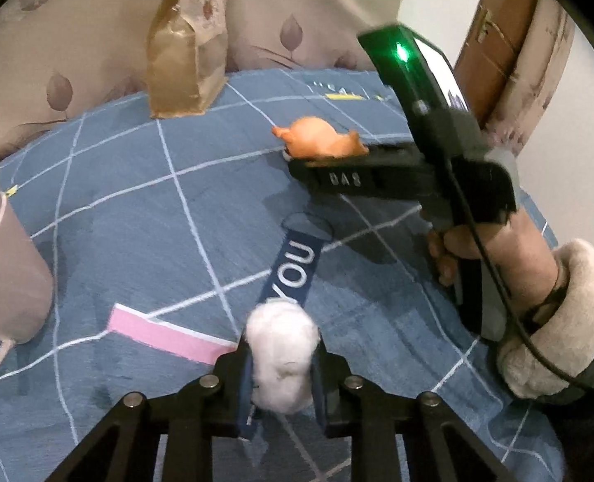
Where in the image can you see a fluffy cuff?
[553,322]

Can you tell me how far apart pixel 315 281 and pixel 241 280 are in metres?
0.048

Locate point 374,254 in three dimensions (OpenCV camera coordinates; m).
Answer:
(0.058, 0.010, 0.182)

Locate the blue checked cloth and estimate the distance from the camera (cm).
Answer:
[120, 228], 16.0 cm

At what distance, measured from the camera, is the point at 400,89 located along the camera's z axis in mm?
105

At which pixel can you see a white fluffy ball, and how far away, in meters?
(281, 352), 0.092 meters

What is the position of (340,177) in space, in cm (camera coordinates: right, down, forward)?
(2.5, -3.7, 14.3)

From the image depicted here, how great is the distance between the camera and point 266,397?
93 mm

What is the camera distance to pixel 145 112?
0.273 metres

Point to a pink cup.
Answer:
(0,276)

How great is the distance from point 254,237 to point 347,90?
37.8 cm

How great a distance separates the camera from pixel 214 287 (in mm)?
147

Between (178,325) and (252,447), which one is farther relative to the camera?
(178,325)

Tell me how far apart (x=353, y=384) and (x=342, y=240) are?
0.125 m

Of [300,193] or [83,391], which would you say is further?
[300,193]

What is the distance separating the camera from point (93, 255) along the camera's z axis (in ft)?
0.465

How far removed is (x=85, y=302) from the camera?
121 millimetres

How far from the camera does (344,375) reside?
3.03 inches

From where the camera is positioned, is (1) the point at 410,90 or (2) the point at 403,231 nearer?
(1) the point at 410,90

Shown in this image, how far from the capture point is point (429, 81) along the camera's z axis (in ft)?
0.310

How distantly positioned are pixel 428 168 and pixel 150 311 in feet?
0.564

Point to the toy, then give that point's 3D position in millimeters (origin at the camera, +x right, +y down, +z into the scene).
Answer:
(317, 138), at (18, -87, 202)
